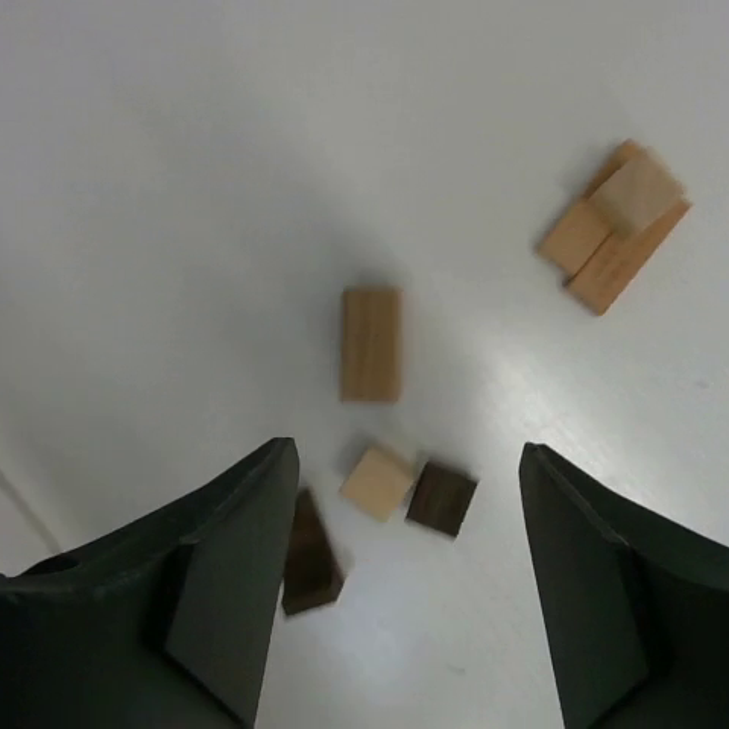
> To move the tan bar at (371, 343) onto the spot of the wood block tower at (615, 228) by the shortest path, which way does it go in the image, left or right?
Right
> If the wood block tower at (615, 228) started tipping sideways toward the tan cube at (377, 480), which side of the wood block tower at (615, 228), left or right as the camera sees it, would need a brace?
Left
